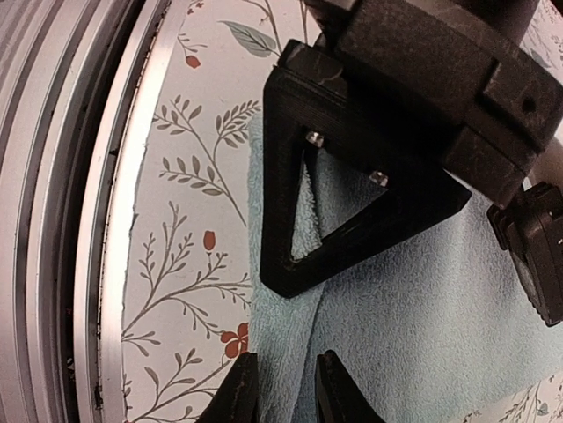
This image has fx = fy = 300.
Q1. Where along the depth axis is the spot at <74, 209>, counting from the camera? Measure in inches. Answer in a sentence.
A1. The z-distance from the camera to the spot at <74, 209> is 5in.

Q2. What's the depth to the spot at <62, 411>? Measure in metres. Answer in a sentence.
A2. The spot at <62, 411> appears at a camera distance of 0.12m.

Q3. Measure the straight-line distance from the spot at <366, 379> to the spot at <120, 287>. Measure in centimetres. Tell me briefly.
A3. Straight-line distance, the spot at <366, 379> to the spot at <120, 287>: 12cm.

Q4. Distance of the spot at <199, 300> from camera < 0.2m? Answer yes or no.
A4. Yes.

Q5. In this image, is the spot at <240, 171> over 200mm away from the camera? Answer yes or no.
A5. No.

